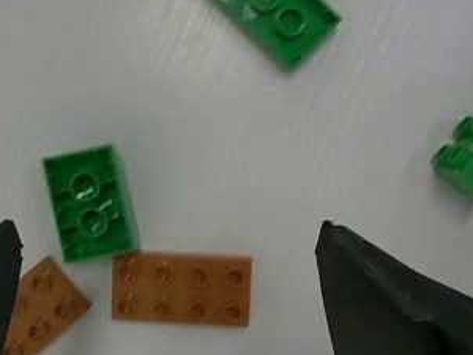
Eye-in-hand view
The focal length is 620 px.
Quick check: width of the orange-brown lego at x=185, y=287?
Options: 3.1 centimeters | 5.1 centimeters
3.1 centimeters
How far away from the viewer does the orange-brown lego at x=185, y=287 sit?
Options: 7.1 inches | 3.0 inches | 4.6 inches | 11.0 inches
11.0 inches
